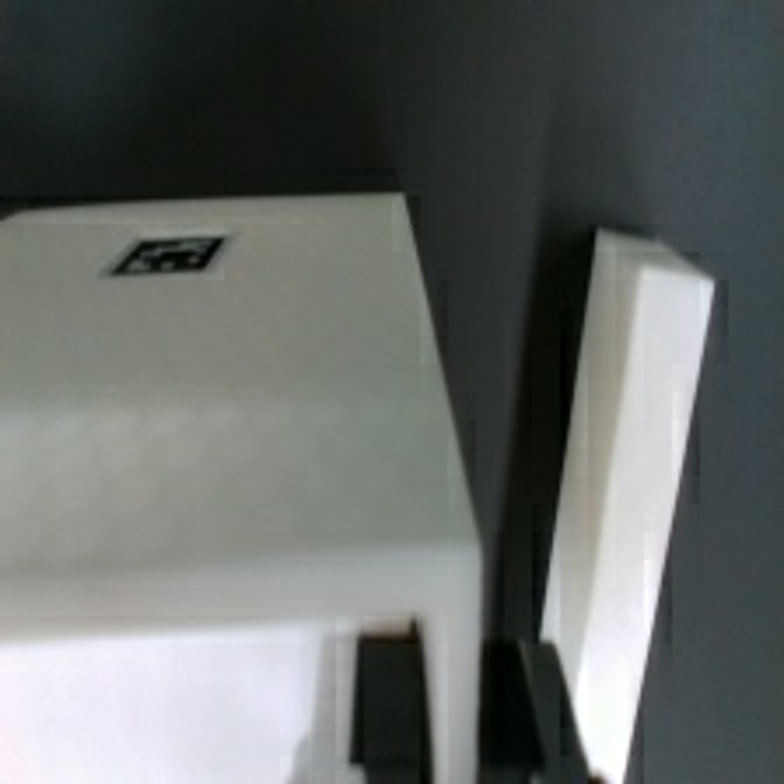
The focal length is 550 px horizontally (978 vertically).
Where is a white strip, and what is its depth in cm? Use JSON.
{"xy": [645, 313], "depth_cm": 14.8}
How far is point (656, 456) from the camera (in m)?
0.156
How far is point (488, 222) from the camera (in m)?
0.171
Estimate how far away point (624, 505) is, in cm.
15.8
